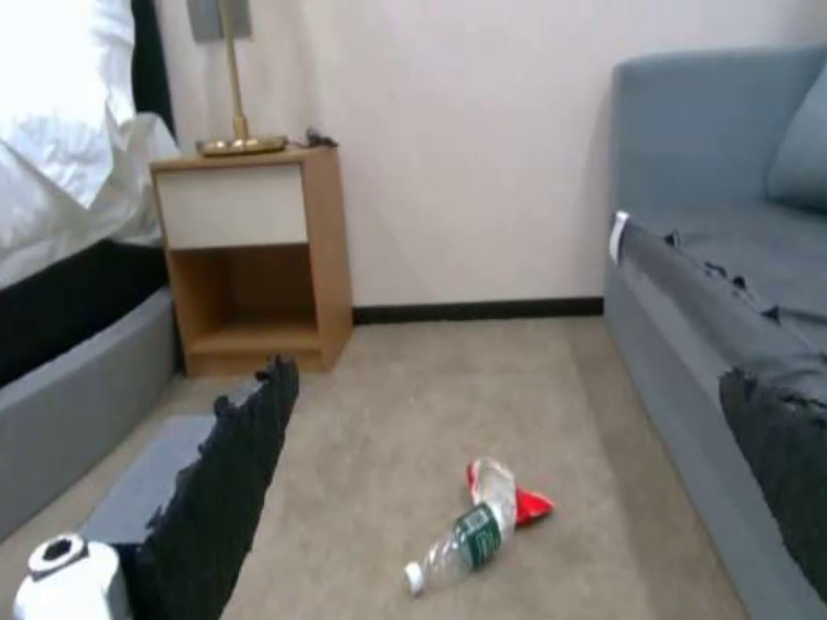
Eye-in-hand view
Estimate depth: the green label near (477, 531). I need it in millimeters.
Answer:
774 millimeters
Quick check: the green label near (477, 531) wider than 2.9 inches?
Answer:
no
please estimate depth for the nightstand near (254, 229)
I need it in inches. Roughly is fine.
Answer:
51 inches
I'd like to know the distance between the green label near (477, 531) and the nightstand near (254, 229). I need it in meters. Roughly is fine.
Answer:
0.89 meters
